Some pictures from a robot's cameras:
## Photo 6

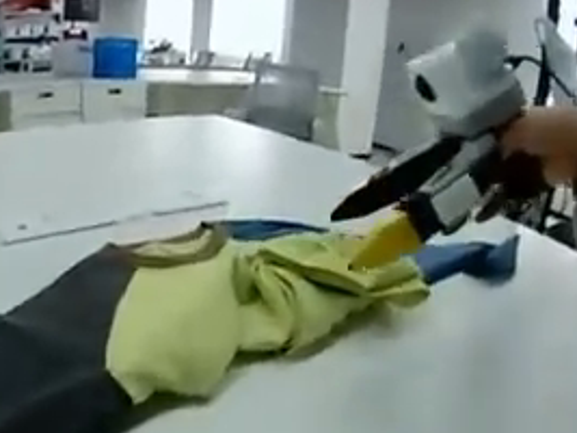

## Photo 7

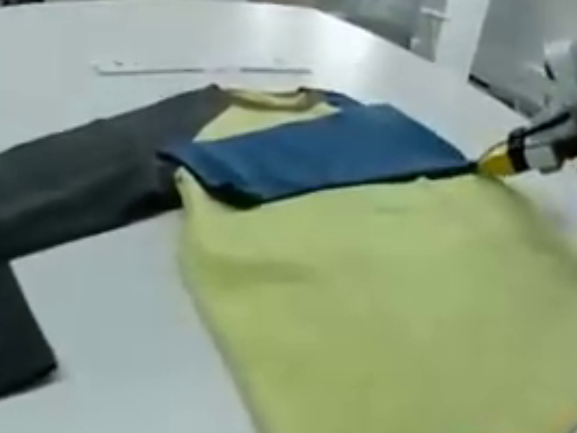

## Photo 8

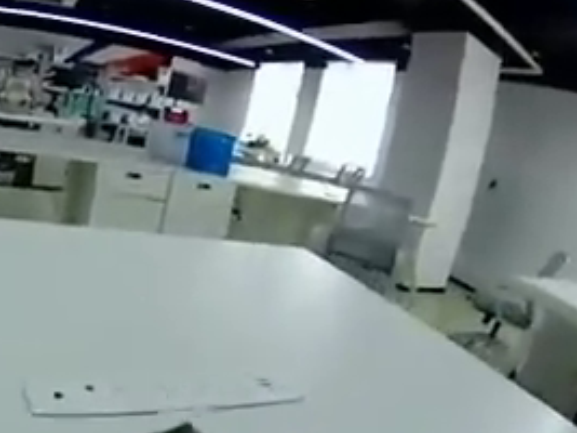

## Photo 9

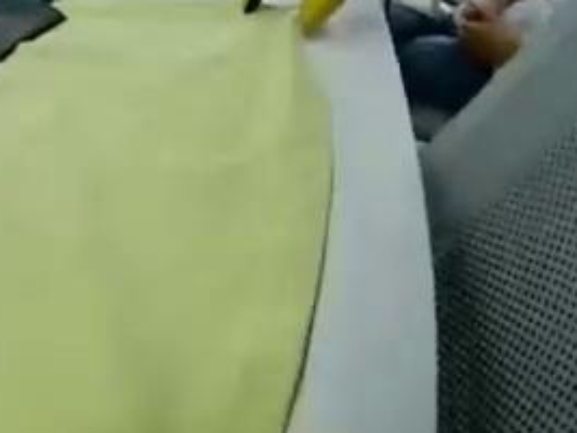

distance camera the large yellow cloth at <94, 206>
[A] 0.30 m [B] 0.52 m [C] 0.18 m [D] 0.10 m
[C] 0.18 m
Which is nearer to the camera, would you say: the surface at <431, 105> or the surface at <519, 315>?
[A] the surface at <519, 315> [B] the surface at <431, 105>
[A] the surface at <519, 315>
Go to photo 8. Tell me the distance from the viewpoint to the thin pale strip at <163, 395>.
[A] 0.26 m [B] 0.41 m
[B] 0.41 m
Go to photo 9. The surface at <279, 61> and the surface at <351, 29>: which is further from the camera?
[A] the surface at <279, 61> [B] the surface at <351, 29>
[B] the surface at <351, 29>
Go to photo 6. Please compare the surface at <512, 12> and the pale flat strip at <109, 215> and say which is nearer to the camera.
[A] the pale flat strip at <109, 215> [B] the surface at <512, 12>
[A] the pale flat strip at <109, 215>
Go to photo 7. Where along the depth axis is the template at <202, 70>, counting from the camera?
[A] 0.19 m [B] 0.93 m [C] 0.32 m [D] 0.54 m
[D] 0.54 m
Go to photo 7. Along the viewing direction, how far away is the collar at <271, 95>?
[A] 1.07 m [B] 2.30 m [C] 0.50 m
[C] 0.50 m
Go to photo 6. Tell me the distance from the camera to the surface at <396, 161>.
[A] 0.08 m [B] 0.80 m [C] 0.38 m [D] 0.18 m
[C] 0.38 m
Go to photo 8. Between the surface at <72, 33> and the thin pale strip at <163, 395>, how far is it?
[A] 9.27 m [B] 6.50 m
[B] 6.50 m
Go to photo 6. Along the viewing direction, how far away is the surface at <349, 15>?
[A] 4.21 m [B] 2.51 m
[A] 4.21 m
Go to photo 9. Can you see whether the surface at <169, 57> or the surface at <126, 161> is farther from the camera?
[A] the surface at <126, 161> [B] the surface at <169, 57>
[B] the surface at <169, 57>
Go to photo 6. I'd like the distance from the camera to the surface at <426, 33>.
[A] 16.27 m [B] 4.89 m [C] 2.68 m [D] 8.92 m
[B] 4.89 m
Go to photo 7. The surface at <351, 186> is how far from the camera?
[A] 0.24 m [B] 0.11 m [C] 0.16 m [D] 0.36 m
[D] 0.36 m
